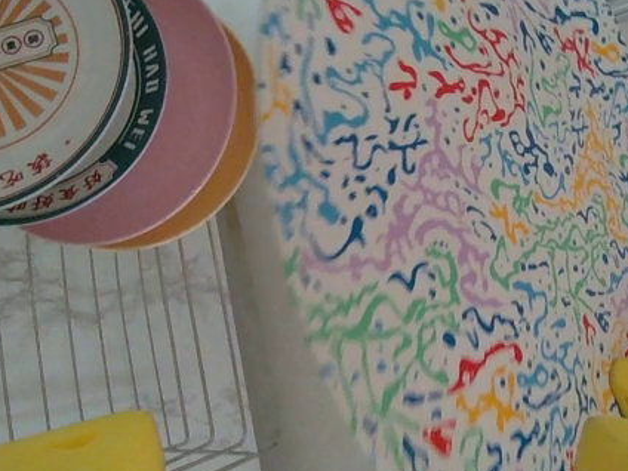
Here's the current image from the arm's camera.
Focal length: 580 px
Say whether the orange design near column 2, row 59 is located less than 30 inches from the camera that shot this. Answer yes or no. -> yes
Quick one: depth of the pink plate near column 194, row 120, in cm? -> Around 37.8 centimetres.
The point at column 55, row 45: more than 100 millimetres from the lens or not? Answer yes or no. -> yes
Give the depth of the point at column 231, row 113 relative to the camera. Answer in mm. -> Roughly 386 millimetres from the viewpoint.
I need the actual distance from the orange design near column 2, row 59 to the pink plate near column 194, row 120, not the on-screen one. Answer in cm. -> Straight line: 10.9 centimetres.
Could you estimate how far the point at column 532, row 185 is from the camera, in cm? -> Somewhere near 21.4 centimetres.
